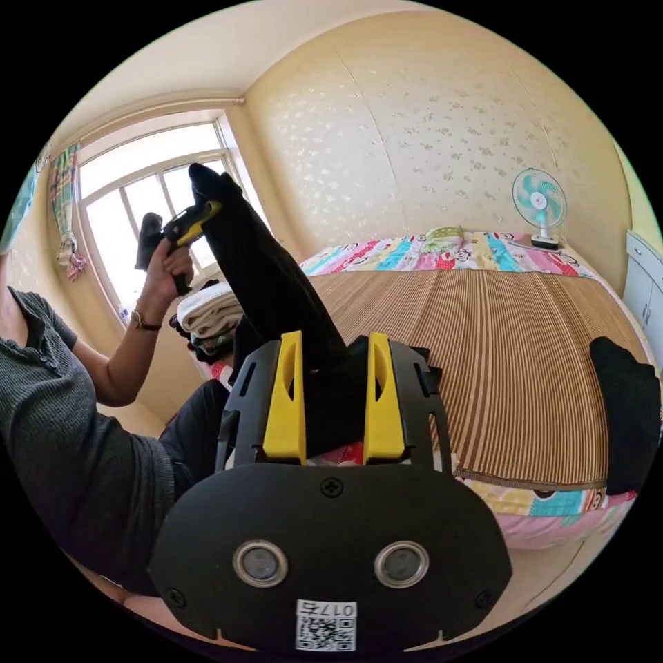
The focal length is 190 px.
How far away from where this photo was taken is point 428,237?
1.482m

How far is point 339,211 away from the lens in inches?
79.96

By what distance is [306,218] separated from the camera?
232.0 cm

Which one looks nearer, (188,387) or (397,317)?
(397,317)

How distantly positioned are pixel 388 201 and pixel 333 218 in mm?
728

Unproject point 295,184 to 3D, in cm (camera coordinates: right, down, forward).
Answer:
(-49.1, -199.3, 205.9)

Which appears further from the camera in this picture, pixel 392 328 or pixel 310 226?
pixel 310 226

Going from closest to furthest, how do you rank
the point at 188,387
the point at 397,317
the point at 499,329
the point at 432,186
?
1. the point at 499,329
2. the point at 397,317
3. the point at 432,186
4. the point at 188,387

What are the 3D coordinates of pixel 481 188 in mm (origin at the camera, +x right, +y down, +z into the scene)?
(1297, -1301, 1097)

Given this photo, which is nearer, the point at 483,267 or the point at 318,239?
the point at 483,267

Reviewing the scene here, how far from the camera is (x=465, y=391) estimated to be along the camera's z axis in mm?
409

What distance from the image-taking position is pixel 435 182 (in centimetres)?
130.3

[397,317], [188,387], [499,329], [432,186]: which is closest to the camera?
[499,329]

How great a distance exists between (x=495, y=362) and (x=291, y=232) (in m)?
2.853

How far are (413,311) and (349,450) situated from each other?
0.588m

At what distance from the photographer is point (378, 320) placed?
0.781 meters

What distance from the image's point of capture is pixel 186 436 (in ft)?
1.708

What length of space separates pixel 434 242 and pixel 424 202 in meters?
0.544

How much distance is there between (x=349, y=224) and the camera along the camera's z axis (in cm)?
207.9

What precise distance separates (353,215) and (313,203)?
1.950 feet

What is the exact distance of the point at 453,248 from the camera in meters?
1.175

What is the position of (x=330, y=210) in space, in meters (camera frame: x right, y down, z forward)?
(-0.036, -1.547, 2.081)

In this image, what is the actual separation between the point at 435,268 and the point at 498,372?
82.8 centimetres
